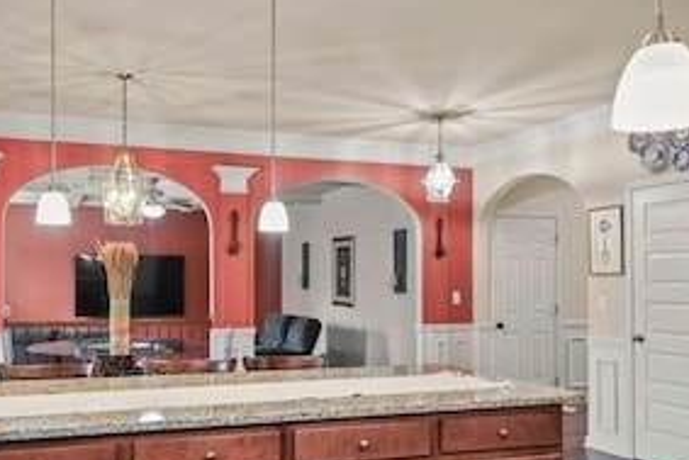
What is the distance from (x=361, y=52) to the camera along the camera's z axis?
429cm

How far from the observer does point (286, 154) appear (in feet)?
21.3

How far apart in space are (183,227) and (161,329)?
1599 millimetres

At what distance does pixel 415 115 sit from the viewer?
5803 millimetres

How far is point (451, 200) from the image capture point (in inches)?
279

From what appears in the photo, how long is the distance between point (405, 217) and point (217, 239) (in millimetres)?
2610

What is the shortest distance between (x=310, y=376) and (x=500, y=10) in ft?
6.69

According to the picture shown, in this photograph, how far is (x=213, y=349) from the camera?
5.99m

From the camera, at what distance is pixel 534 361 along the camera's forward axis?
7.83m

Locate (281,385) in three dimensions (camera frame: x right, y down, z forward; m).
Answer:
(-0.27, 0.65, 2.92)

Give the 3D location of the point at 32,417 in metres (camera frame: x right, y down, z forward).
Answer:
(-0.99, 0.59, 2.14)

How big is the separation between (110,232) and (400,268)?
4.38m

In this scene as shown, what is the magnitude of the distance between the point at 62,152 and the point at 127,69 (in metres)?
1.54

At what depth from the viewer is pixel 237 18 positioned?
3.70 metres

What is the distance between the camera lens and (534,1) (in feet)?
11.9

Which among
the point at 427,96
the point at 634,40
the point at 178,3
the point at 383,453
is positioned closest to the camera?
the point at 383,453

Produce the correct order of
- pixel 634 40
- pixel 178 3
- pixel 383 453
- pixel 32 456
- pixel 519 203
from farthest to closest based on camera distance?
pixel 519 203
pixel 634 40
pixel 178 3
pixel 383 453
pixel 32 456

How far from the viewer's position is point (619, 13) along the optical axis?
149 inches

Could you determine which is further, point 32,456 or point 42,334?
point 42,334

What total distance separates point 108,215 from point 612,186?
3.72 meters

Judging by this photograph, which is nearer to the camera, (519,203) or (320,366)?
(320,366)

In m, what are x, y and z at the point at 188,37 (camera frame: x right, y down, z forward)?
(-0.87, -1.05, 3.95)

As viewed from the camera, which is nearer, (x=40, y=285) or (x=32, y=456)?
(x=32, y=456)
